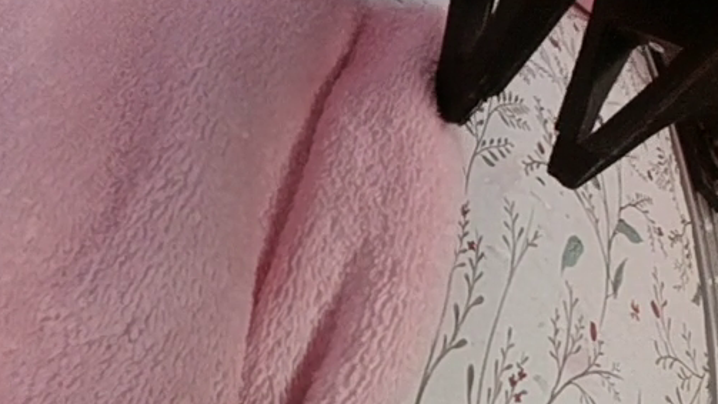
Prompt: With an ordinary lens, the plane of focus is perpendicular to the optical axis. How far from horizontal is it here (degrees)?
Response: 40

